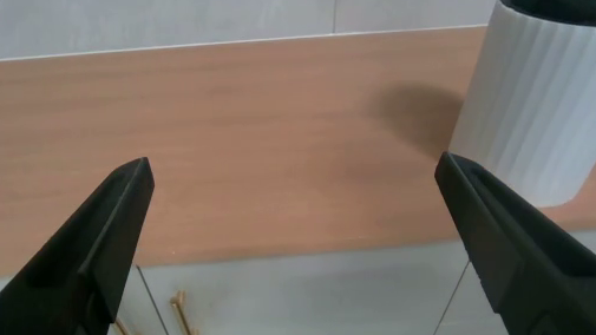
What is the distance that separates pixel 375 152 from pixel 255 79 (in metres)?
0.291

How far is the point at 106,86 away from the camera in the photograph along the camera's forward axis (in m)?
0.687

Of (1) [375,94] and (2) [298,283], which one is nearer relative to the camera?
(2) [298,283]

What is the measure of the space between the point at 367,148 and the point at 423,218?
0.463ft

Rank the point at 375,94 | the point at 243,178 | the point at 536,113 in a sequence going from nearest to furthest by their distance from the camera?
the point at 536,113 → the point at 243,178 → the point at 375,94

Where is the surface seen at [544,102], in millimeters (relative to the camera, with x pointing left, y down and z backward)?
(-229, -61, -375)

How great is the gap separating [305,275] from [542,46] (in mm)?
319

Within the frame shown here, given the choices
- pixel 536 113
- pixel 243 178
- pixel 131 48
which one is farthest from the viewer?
pixel 131 48

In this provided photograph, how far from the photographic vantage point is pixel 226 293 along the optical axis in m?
0.433

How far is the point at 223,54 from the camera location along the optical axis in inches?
31.50

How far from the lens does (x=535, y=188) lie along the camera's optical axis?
1.392 ft

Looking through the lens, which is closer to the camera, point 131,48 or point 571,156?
point 571,156

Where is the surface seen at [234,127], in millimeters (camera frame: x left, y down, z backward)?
(97, -59, -572)

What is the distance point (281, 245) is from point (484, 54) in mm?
293

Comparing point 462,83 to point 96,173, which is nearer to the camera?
point 96,173

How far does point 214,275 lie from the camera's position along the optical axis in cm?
40.4

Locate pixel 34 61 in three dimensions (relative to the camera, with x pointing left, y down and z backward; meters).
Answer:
(0.568, -0.229, -0.786)

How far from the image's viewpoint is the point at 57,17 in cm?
76.4

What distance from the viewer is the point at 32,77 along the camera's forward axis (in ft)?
2.366

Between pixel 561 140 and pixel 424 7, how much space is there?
1.918 feet

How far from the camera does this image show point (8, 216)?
41.8 centimetres

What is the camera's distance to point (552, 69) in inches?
14.14

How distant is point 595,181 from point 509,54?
0.735 ft
